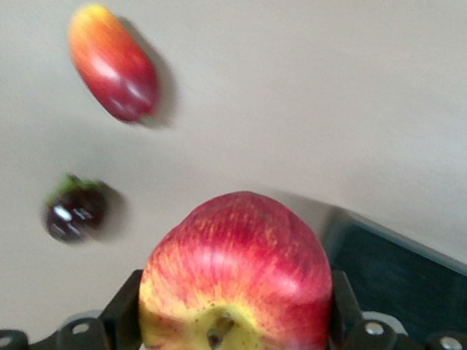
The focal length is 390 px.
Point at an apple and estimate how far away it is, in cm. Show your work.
Pixel: (235, 285)
Edge pixels: (140, 289), (331, 289)
Apparent size = 331 − 140 = 191 px
Real size ≈ 6.6 cm
Depth = focal length × real size ÷ apparent size = 390 × 6.6 ÷ 191 = 13.5 cm
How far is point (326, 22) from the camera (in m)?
0.390
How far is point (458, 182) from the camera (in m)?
0.391
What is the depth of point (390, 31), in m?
0.386
